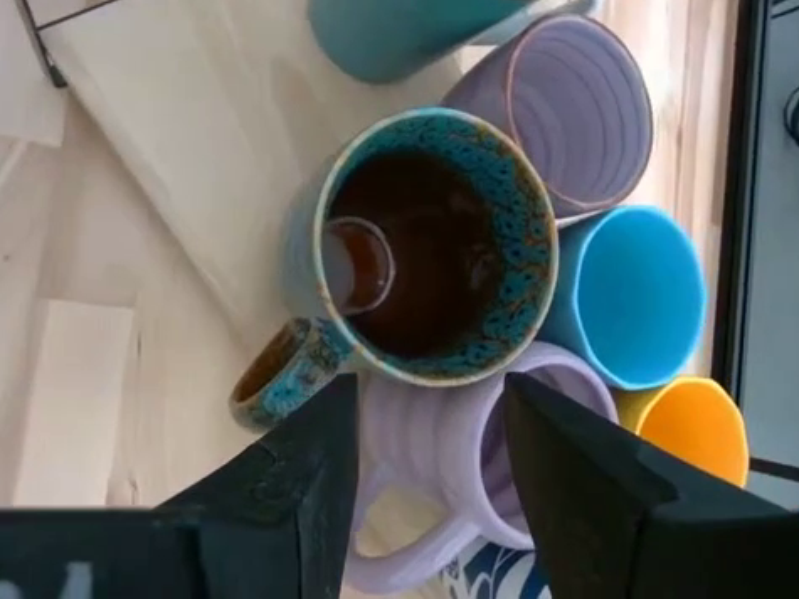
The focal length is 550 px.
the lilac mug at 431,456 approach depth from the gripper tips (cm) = 9
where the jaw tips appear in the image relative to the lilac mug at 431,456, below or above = above
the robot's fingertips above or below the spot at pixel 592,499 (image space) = above
